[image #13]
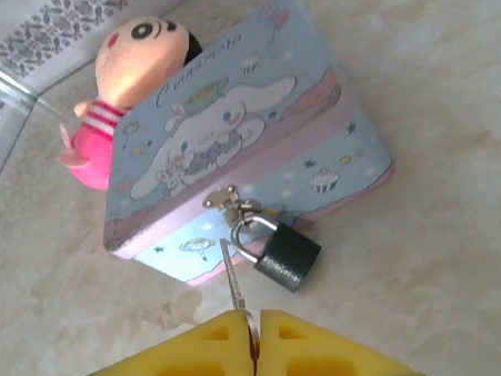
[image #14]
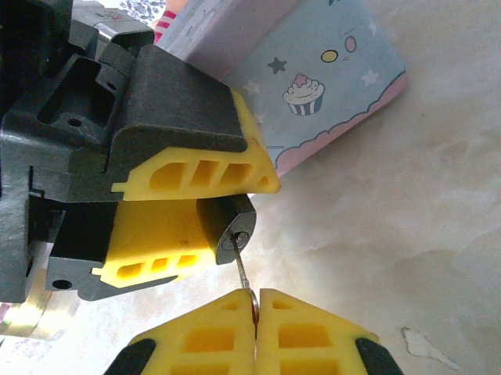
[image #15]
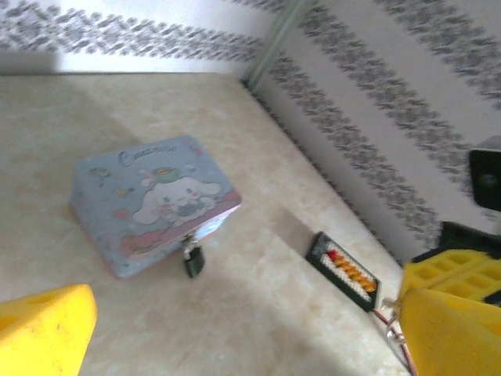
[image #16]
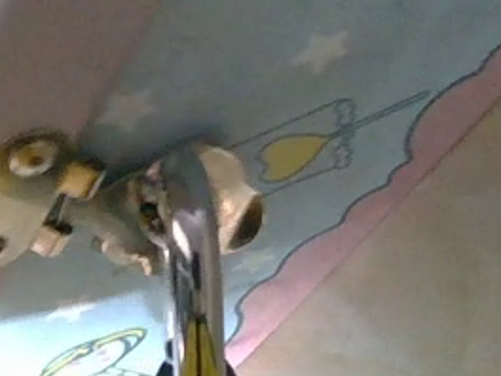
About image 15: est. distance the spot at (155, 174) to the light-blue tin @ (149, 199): 4.0 cm.
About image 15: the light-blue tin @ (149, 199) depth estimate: 34.5 cm.
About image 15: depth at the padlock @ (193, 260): 38.3 cm.
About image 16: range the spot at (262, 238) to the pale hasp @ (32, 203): 4.1 cm.
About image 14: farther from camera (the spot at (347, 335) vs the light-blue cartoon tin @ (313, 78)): The light-blue cartoon tin @ (313, 78).
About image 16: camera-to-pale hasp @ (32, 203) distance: 8.4 cm.
